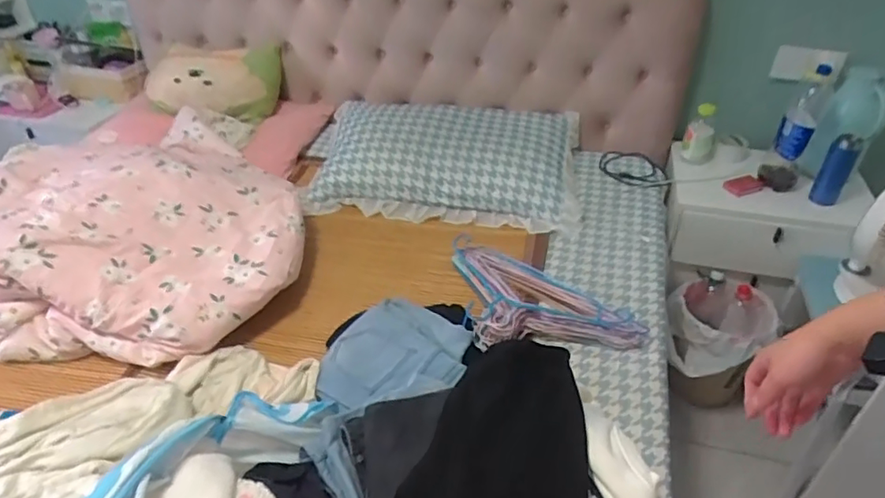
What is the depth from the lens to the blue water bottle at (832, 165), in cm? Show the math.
Opposite edges: (853, 134), (818, 205)
True size parallel to the image plane ≈ 19.7 cm
Apparent size = √((853 − 818)² + (205 − 134)²) = 79 px
Focal length ≈ 570 px
Distance = focal length × true size / apparent size = 570 × 19.7 / 79 = 142.1 cm
